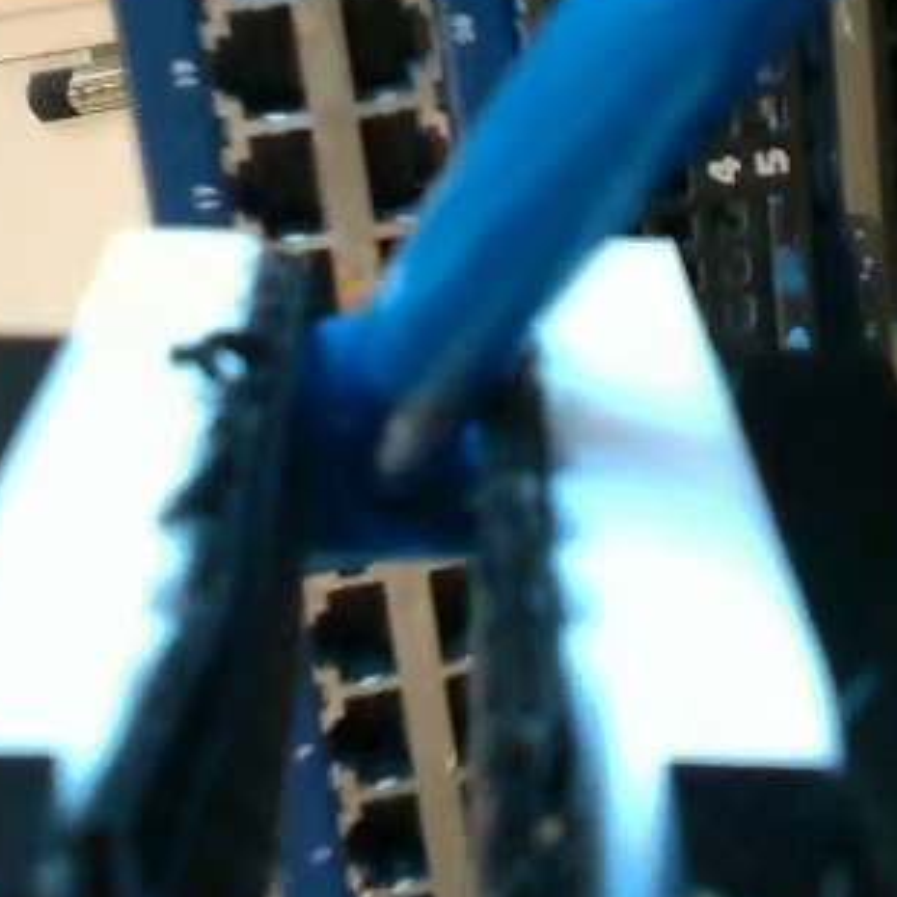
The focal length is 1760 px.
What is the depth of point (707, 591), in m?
0.073
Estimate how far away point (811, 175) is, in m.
0.211
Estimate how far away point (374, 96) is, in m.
0.203
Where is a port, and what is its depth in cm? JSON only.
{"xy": [351, 640], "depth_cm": 22.0}
